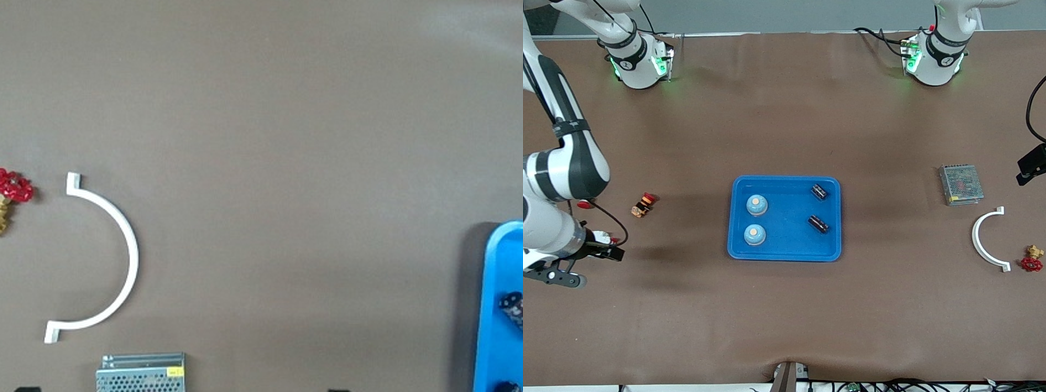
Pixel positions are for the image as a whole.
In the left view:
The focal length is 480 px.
Range to the white curved bracket at [134, 257]? I need it in m.
=> Approx. 0.533 meters
Distance of the red handwheel at [21, 192] from the lens? I need it in m.
=> Approx. 0.512 meters
Between the white curved bracket at [134, 257] and the red handwheel at [21, 192], what's the distance? I need it in m.
=> Approx. 0.145 meters
Is distance camera to pixel [274, 341] smaller than 1 meter? Yes or no?
=> Yes
How far is pixel [143, 381] to pixel [274, 341]? I need it in m.
=> Approx. 0.160 meters
How far does pixel [8, 324] lie from the point of view of this shot? I need it in m.
=> Approx. 0.530 meters
